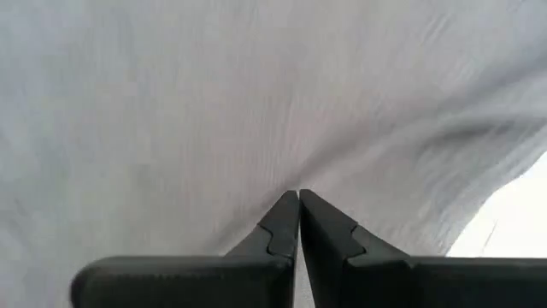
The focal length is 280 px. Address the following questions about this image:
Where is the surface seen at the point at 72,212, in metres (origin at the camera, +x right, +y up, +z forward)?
(-0.096, -0.026, 0.129)

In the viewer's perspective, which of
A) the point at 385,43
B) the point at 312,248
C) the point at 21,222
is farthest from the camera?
the point at 385,43

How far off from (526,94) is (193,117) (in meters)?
0.23

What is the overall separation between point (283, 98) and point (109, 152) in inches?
3.65

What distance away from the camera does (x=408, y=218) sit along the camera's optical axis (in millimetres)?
169

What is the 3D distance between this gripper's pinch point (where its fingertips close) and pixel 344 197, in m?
0.06

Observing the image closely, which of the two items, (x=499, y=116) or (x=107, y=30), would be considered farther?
(x=499, y=116)

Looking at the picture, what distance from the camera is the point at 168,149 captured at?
140mm

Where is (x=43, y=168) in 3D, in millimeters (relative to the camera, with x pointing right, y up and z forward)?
(-109, -6, 128)

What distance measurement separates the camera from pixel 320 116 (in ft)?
0.52

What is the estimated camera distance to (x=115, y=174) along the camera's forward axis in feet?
0.44

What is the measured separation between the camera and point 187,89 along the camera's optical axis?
0.14 meters

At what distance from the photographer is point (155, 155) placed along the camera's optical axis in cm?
13.8

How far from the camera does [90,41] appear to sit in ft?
0.44

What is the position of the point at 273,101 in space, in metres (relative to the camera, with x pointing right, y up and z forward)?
(-0.001, 0.031, 0.154)

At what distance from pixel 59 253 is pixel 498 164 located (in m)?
0.26

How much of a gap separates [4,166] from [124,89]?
6.1 cm

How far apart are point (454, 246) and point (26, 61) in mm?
257

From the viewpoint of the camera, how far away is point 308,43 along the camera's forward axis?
0.519ft

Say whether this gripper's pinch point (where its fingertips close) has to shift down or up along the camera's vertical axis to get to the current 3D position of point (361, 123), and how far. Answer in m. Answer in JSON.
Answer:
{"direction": "up", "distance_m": 0.039}

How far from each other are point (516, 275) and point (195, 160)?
0.13 metres

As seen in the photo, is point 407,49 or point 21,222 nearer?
point 21,222

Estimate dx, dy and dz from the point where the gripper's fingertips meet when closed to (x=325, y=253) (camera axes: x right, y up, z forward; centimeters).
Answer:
(0.3, -0.6, -3.7)

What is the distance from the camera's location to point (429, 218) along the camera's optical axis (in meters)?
0.17

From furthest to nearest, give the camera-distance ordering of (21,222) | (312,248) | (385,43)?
1. (385,43)
2. (21,222)
3. (312,248)

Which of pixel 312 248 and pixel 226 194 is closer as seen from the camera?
pixel 312 248

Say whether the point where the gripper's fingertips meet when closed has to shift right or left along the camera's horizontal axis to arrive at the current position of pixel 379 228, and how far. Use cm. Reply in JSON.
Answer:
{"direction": "right", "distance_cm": 5.2}
